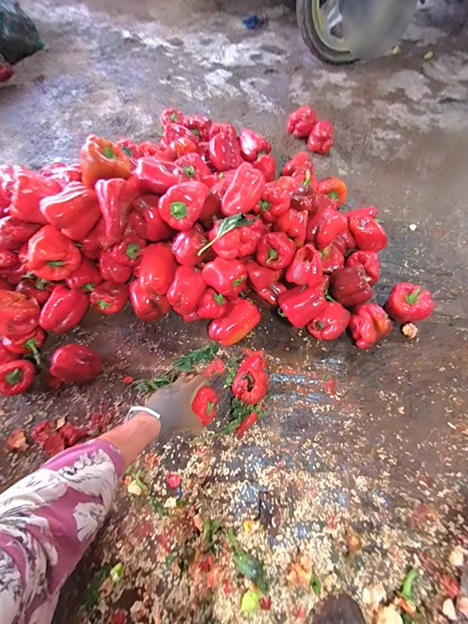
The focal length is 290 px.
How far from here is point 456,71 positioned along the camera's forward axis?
112.8 cm

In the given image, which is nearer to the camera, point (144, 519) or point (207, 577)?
point (207, 577)

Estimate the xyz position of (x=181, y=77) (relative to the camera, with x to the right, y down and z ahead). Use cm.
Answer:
(-21.0, -94.1, 115.7)

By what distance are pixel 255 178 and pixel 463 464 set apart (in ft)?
2.324

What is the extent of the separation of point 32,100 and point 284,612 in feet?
5.475

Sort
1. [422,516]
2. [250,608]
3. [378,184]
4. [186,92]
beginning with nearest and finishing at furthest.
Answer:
[250,608], [422,516], [378,184], [186,92]

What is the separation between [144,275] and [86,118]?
86.3cm

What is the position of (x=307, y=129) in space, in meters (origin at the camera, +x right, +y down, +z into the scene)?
(0.237, -0.593, 0.938)

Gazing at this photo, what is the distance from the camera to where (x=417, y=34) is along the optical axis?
4.198ft

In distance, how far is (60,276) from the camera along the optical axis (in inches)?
25.19

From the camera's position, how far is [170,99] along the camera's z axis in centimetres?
109.4

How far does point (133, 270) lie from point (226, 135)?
0.440 m

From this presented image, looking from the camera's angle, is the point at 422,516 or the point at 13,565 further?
the point at 422,516

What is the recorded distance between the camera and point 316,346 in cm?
67.2

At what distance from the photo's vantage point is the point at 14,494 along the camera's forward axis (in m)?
0.260

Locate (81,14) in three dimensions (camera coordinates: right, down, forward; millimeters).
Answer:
(-726, -1415, 1376)

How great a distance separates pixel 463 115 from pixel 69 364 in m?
1.479

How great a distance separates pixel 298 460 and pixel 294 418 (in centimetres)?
8.0

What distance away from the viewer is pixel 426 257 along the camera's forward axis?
30.43 inches

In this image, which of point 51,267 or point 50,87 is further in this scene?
point 50,87

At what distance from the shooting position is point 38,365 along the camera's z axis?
25.89 inches

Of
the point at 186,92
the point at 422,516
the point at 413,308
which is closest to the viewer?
the point at 422,516

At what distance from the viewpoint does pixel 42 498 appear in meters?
0.266
